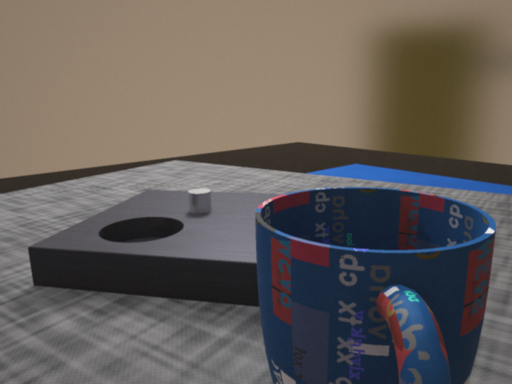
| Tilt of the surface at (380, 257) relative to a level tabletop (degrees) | 90 |
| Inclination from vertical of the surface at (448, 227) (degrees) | 1 |
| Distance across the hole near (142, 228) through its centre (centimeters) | 5.2 |
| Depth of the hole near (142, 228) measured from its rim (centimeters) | 1.5 |
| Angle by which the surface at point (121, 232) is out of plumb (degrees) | 0 |
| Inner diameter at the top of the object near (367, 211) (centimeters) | 7.0 |
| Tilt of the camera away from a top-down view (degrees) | 77 |
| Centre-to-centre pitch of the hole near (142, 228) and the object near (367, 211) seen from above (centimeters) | 16.5 |
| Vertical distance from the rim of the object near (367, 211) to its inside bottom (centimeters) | 6.2 |
